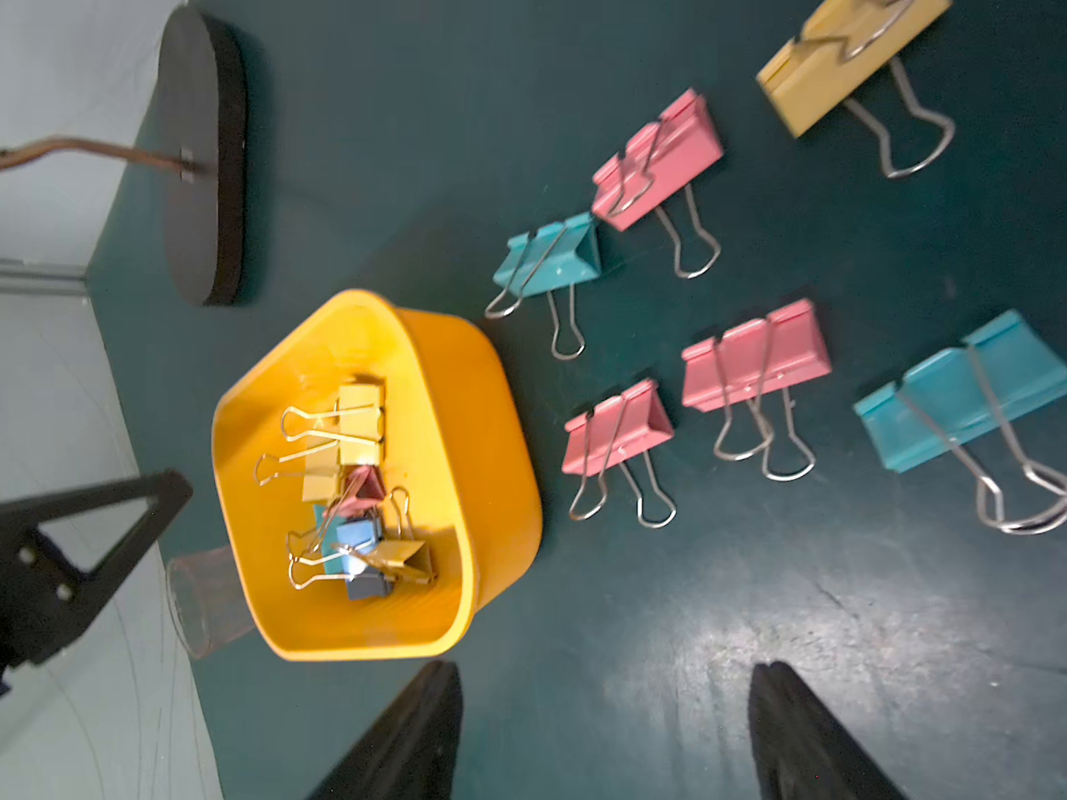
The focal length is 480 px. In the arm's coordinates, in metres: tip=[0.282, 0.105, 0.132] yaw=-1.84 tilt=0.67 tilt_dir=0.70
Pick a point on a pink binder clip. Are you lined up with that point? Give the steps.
Pink binder clip: pixel (629, 417)
Spot straight below the gripper: (761, 524)
Gap right in the image ~ -0.053 m
Gap up in the image ~ 0.039 m
Image right, in the arm's axes = (cos(yaw), sin(yaw)) = (cos(-1.84), sin(-1.84)) = (-0.266, -0.964)
Image up, in the arm's axes = (-sin(yaw), cos(yaw)) = (0.964, -0.266)
Move = gap right * image right + gap up * image up = -0.053 * (-0.266, -0.964) + 0.039 * (0.964, -0.266) = (0.052, 0.041) m
Goal = tip + move = (0.282, 0.105) + (0.052, 0.041) = (0.334, 0.146) m
Length of the move = sqrt(0.052**2 + 0.041**2) = 0.066 m
Lined up (within 0.02 m)? 0.066 >= 0.02, so no
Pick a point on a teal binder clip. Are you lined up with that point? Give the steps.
Teal binder clip: pixel (981, 385)
Spot straight below the gripper: (761, 524)
Gap right in the image ~ 0.066 m
Gap up in the image ~ 0.055 m
Image right, in the arm's axes = (cos(yaw), sin(yaw)) = (cos(-1.84), sin(-1.84)) = (-0.266, -0.964)
Image up, in the arm's axes = (-sin(yaw), cos(yaw)) = (0.964, -0.266)
Move = gap right * image right + gap up * image up = 0.066 * (-0.266, -0.964) + 0.055 * (0.964, -0.266) = (0.035, -0.078) m
Goal = tip + move = (0.282, 0.105) + (0.035, -0.078) = (0.317, 0.027) m
Length of the move = sqrt(0.035**2 + (-0.078)**2) = 0.085 m
Lined up (within 0.02 m)? 0.085 >= 0.02, so no
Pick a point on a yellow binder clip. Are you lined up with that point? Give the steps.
Yellow binder clip: pixel (853, 37)
Spot straight below the gripper: (761, 524)
Gap right in the image ~ 0.026 m
Gap up in the image ~ 0.159 m
Image right, in the arm's axes = (cos(yaw), sin(yaw)) = (cos(-1.84), sin(-1.84)) = (-0.266, -0.964)
Image up, in the arm's axes = (-sin(yaw), cos(yaw)) = (0.964, -0.266)
Move = gap right * image right + gap up * image up = 0.026 * (-0.266, -0.964) + 0.159 * (0.964, -0.266) = (0.146, -0.067) m
Goal = tip + move = (0.282, 0.105) + (0.146, -0.067) = (0.428, 0.038) m
Length of the move = sqrt(0.146**2 + (-0.067)**2) = 0.161 m
Lined up (within 0.02 m)? 0.161 >= 0.02, so no
